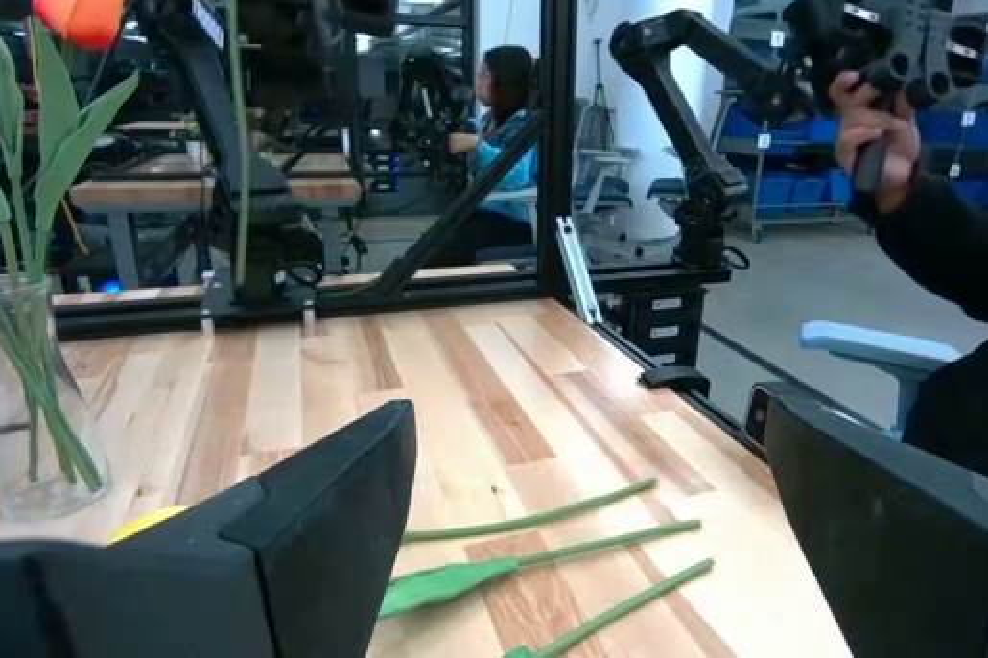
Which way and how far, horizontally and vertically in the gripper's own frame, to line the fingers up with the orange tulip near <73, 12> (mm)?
Left: 249 mm, up: 95 mm
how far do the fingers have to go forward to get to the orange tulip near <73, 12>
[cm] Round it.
Approximately 25 cm
